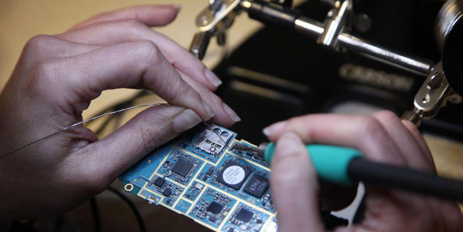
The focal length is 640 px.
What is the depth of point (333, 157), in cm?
26.8
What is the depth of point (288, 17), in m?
0.37
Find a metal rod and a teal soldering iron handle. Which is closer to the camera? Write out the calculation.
Metal rod: pixel (367, 49), depth: about 35.5 cm
Teal soldering iron handle: pixel (326, 161), depth: about 27.0 cm
Compare the depths: 27.0 < 35.5
Closer: teal soldering iron handle
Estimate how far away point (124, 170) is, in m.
0.33
